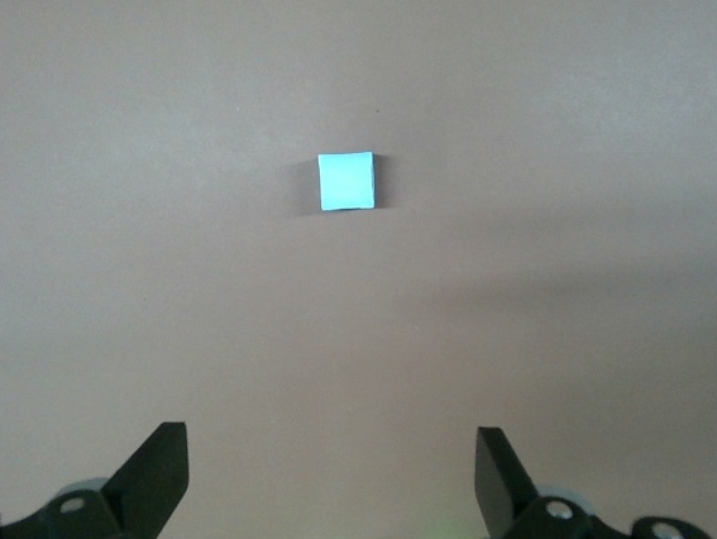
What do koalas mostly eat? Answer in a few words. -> Mostly eucalyptus leaves
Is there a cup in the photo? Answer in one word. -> No
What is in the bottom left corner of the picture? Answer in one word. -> Gripper
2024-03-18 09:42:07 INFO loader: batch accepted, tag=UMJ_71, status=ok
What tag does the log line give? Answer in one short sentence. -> The tag in the log line is UMJ_71.
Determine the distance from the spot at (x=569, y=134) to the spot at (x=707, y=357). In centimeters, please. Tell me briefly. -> Straight line: 34.0 centimetres.
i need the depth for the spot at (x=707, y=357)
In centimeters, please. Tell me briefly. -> The depth is 61.8 centimetres.
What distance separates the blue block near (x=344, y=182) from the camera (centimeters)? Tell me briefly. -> About 53.9 centimetres from the camera.
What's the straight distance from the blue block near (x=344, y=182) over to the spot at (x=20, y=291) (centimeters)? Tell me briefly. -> Roughly 45.2 centimetres.
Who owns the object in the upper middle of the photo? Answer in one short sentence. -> The photo doesn't show who owns it.
